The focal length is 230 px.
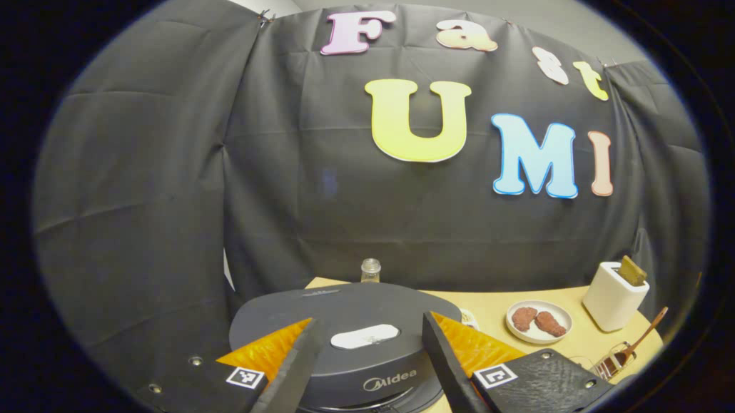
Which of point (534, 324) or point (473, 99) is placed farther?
point (473, 99)

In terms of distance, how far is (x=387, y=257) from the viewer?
708 mm

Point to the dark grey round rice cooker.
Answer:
(357, 353)

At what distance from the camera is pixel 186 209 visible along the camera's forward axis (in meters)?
0.591

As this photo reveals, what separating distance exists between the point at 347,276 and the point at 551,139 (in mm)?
904

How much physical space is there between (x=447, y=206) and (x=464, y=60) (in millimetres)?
612

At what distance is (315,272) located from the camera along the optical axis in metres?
0.771

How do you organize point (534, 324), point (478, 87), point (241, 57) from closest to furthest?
1. point (534, 324)
2. point (478, 87)
3. point (241, 57)

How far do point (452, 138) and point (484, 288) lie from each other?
1.878 feet

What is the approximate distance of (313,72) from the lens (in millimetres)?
705

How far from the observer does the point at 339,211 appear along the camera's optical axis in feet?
2.361

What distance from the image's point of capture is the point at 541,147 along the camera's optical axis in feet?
1.893

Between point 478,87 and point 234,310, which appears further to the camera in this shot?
point 234,310

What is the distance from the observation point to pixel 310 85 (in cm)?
71.0

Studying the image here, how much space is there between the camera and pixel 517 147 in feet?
1.945

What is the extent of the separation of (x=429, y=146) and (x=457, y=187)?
6.35 inches

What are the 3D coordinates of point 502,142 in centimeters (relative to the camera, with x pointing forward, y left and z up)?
(60.4, -42.3, 23.3)

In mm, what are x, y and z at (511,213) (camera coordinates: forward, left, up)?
(621, -456, -23)
